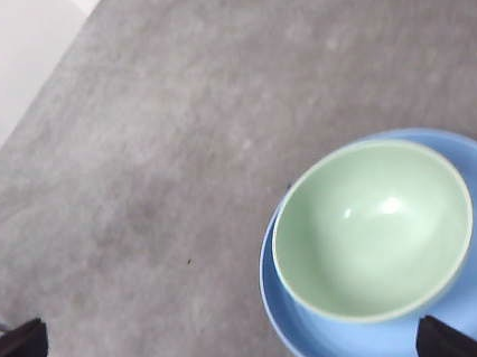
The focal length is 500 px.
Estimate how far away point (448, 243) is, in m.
0.341
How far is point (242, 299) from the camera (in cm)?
43.8
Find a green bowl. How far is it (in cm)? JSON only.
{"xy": [373, 231], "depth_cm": 39.9}
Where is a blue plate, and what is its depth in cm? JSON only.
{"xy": [363, 356], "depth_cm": 35.6}
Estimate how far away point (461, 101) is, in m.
0.412
